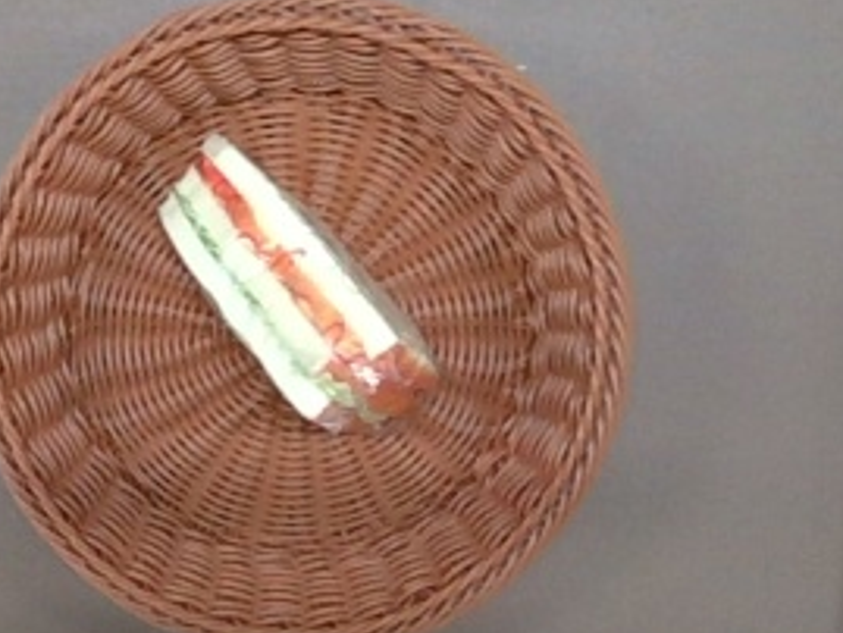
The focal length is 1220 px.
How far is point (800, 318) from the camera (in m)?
0.58
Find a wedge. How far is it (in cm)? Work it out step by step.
Position in the image: (293, 286)
Endpoints: (239, 336), (337, 248)
Size in pixels = sqrt((337 - 239)**2 + (336 - 248)**2) = 132 px
Physical size ~ 5.2 cm
Depth = focal length * physical size / size in pixels = 1220 * 5.2 / 132 = 48.1 cm
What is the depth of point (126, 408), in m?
0.59
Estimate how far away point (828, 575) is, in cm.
60.4
